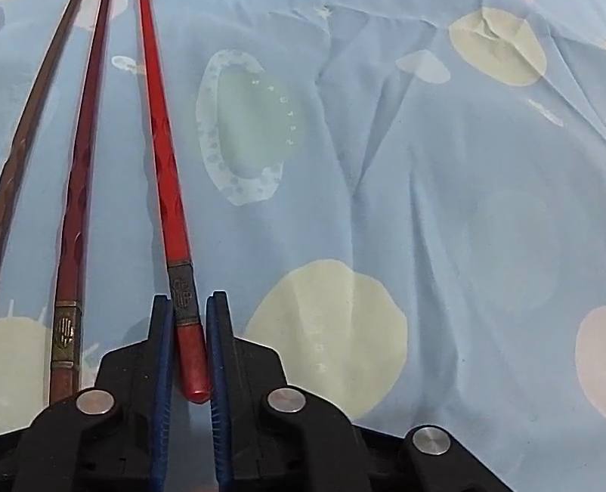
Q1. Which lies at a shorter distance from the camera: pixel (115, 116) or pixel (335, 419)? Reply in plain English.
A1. Should be pixel (335, 419).

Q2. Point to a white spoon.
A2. The camera can't see the white spoon from here.

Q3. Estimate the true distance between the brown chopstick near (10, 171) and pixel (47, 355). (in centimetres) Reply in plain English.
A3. Roughly 7.2 cm in a straight line.

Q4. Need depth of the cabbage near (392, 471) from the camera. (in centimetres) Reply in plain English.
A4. I don't see the cabbage anywhere in the frame.

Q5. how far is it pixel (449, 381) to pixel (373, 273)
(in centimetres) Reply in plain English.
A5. I'd say 3.9 cm.

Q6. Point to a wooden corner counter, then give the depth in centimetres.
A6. There isn't a wooden corner counter in this view.

